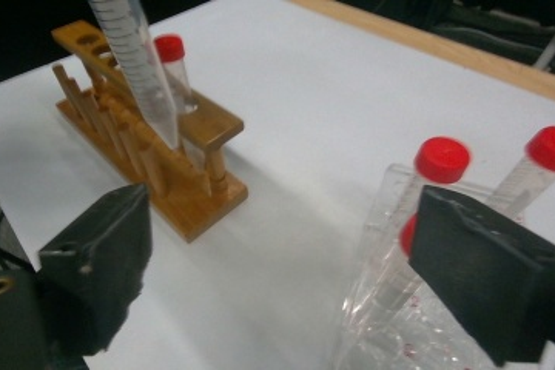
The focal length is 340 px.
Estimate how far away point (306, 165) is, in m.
0.320
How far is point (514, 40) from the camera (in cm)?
166.3
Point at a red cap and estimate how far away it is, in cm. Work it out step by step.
Location: (551, 145)
Endpoints: (550, 127), (550, 170)
Apparent size = 170 - 127 = 43 px
Actual size ≈ 2.0 cm
Depth = focal length × actual size / apparent size = 340 × 2.0 / 43 = 15.8 cm
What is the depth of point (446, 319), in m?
0.158
